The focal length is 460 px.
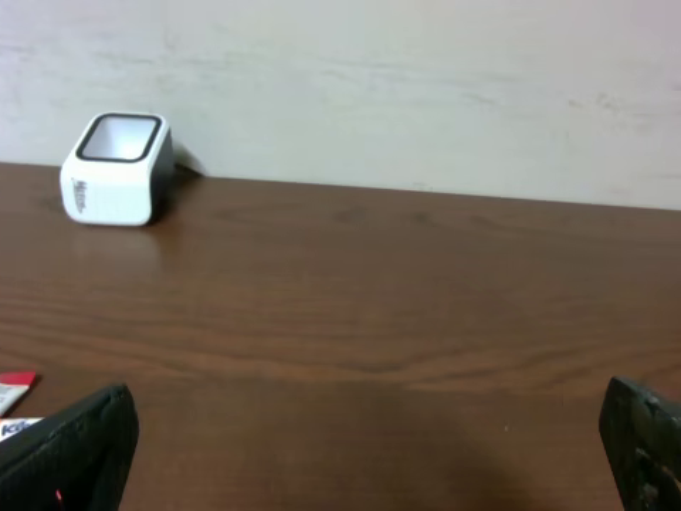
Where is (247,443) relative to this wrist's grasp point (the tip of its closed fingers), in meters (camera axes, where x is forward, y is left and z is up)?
(0.177, 0.058, -0.076)

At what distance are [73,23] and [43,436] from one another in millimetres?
583

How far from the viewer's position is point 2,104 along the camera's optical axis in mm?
565

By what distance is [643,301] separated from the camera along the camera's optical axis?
16.10 inches

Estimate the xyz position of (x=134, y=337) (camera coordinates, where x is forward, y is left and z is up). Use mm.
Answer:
(345, 152, -60)

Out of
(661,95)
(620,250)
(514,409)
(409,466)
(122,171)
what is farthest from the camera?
(661,95)

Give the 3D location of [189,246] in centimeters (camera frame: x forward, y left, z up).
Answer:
(45.5, 14.7, 0.9)

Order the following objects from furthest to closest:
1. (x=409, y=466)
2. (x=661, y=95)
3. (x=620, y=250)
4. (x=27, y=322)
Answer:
(x=661, y=95) → (x=620, y=250) → (x=27, y=322) → (x=409, y=466)

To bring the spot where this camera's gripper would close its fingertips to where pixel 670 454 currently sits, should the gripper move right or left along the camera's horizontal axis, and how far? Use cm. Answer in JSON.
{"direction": "right", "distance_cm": 5.0}

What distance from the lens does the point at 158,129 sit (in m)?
0.495

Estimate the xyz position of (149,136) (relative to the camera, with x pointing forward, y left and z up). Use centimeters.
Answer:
(48.9, 19.9, 12.4)

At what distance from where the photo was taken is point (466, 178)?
588 mm

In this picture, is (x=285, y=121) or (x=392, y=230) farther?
(x=285, y=121)

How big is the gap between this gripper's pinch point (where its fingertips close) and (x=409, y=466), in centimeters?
19.2

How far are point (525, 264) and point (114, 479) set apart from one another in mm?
433

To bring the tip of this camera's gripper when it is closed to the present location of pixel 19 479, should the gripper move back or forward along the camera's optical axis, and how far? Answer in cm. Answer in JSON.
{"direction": "back", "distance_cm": 2.8}

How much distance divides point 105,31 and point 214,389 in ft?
1.434

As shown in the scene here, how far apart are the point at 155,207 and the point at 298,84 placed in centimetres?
21.4

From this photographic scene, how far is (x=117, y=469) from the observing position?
0.296 feet

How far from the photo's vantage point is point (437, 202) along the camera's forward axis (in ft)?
1.881

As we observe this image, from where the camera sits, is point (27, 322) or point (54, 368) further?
point (27, 322)

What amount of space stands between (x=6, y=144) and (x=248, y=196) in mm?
318

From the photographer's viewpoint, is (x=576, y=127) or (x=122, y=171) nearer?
(x=122, y=171)

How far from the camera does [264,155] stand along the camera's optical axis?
584 millimetres

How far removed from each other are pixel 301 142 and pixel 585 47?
34.5 centimetres

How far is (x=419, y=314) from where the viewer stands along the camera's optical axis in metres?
0.381

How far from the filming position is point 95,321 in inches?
14.06
